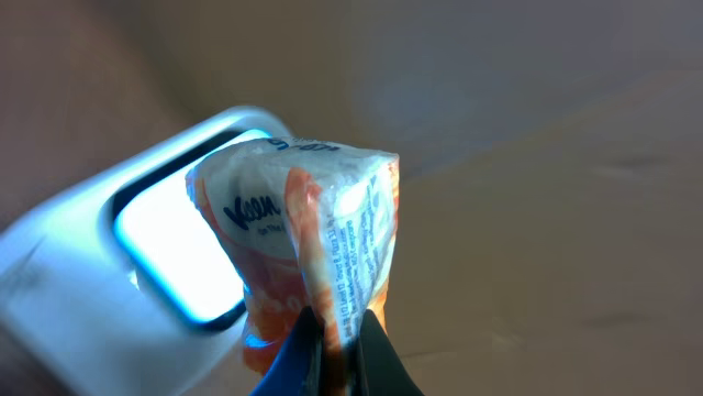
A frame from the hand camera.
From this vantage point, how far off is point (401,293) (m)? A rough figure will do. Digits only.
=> 0.28
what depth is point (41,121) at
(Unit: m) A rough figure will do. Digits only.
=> 0.19
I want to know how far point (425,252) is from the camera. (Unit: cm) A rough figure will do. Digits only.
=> 25
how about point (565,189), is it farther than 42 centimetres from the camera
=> No.
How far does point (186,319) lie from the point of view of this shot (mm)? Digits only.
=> 142
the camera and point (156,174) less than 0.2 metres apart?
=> Yes.
